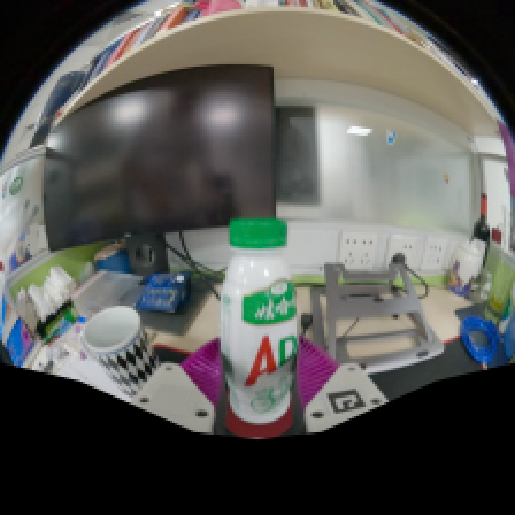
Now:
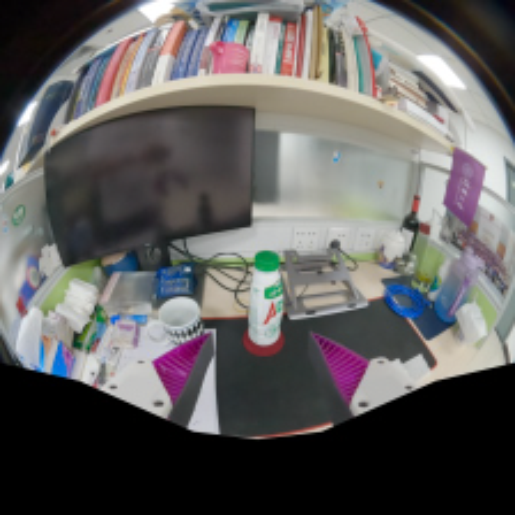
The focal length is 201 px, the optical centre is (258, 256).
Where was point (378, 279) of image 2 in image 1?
[451, 310]
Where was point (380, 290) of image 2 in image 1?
[456, 327]
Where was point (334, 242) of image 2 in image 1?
[397, 256]
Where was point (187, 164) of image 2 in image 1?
[182, 129]
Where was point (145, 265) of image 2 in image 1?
[136, 267]
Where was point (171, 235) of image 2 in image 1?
[157, 225]
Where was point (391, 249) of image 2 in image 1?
[467, 265]
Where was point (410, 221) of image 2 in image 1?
[481, 228]
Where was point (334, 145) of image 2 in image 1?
[384, 122]
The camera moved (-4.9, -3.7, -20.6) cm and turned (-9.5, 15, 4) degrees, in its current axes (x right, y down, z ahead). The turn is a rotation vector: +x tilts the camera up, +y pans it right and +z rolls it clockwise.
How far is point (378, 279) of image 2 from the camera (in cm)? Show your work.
Match in image 1: (451, 310)
Lens distortion: too large to triangulate
Estimated depth ~ 59.5 cm
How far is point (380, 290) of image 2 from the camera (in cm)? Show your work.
Match in image 1: (456, 327)
Lens distortion: too large to triangulate
Estimated depth ~ 54.3 cm
